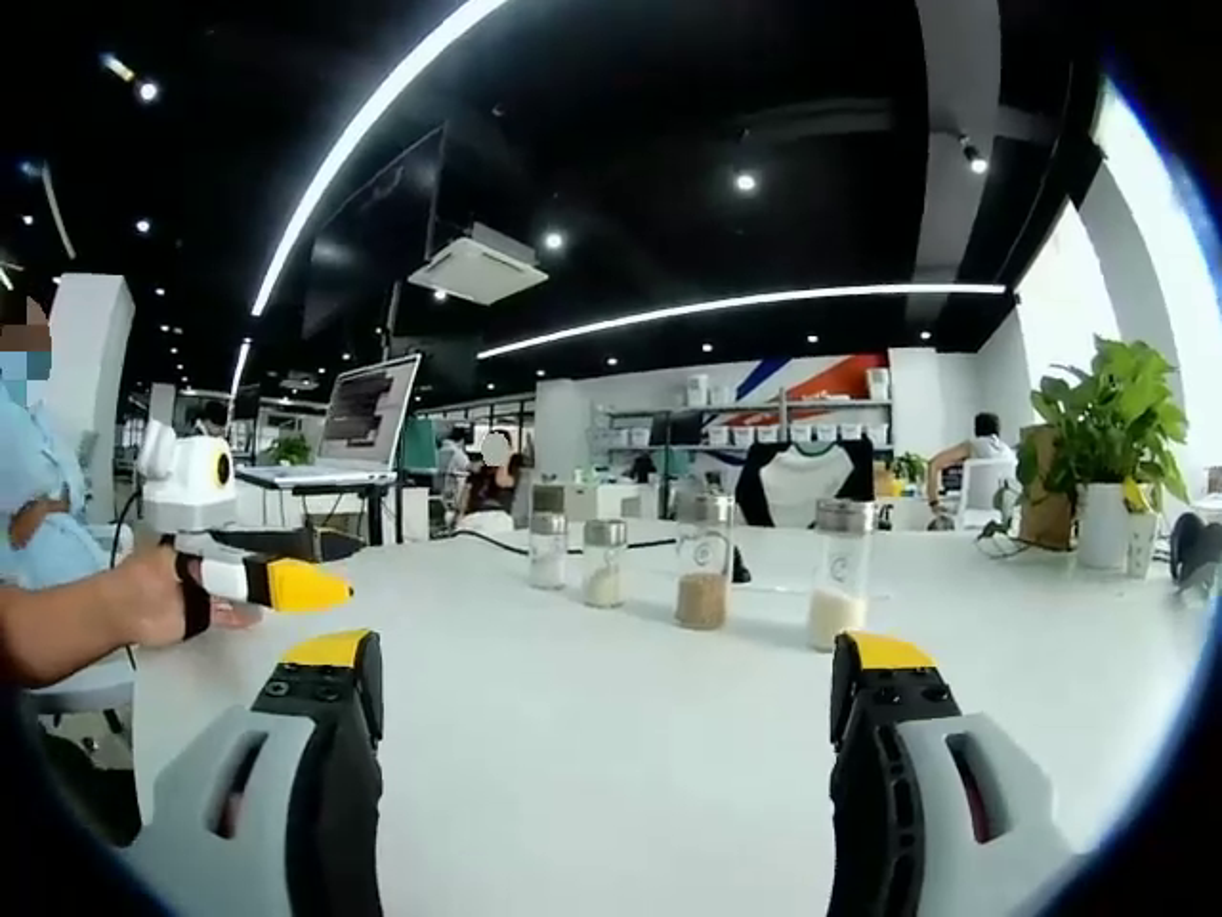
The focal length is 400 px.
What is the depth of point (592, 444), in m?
6.072
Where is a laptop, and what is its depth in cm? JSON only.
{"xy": [371, 396], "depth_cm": 75.9}
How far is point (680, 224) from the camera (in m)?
2.948
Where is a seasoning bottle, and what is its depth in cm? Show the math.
Location: (707, 514)
Opposite edges: (678, 561), (732, 561)
Apparent size = 732 - 678 = 54 px
Actual size ~ 4.8 cm
Distance from the camera = focal length * actual size / apparent size = 400 * 4.8 / 54 = 35.6 cm
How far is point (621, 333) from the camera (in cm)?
538.2
